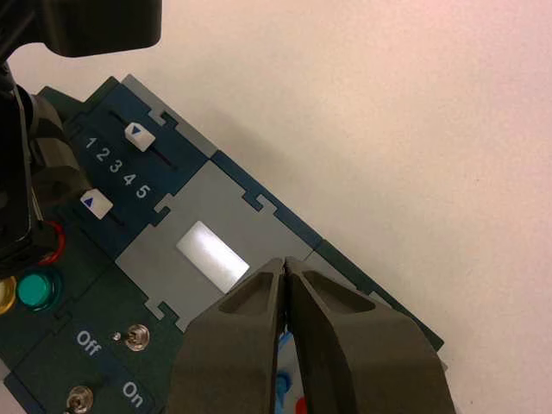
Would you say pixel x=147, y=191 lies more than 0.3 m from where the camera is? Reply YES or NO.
NO

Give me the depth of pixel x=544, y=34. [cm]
37.3 cm, roughly.

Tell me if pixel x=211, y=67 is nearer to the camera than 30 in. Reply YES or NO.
YES

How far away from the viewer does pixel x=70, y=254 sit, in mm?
Looks like 253 mm.

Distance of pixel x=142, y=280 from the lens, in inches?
Its depth is about 9.7 in.

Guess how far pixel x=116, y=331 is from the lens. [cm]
24.1 cm from the camera.

